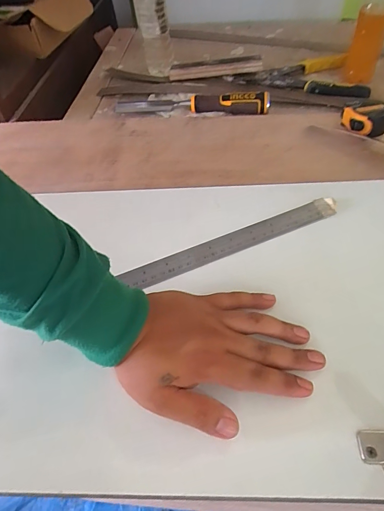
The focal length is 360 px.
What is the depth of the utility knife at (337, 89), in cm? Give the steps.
Edge pixels: (304, 86), (370, 93)
Actual size across the line of sight: about 11.8 cm
Size in the image = sqrt((370 - 304)^2 + (93 - 86)^2) = 66 px
Depth = focal length * actual size / size in the image = 360 * 11.8 / 66 = 64.4 cm
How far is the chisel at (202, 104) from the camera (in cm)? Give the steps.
Edge pixels: (114, 109), (270, 102)
Actual size across the line of sight: about 27.4 cm
Size in the image = sqrt((270 - 114)^2 + (109 - 102)^2) = 156 px
Depth = focal length * actual size / size in the image = 360 * 27.4 / 156 = 63.2 cm
